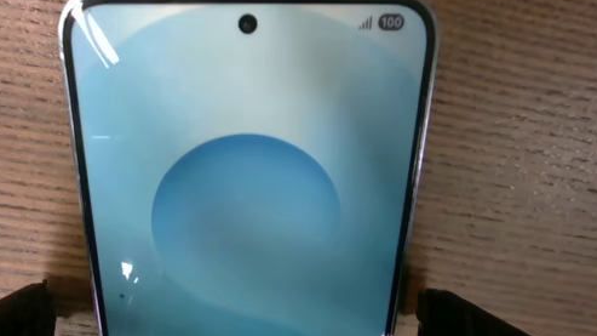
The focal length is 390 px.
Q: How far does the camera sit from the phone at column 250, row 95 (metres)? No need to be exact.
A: 0.08
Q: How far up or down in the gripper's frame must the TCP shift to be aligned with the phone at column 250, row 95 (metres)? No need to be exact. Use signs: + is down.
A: -0.05
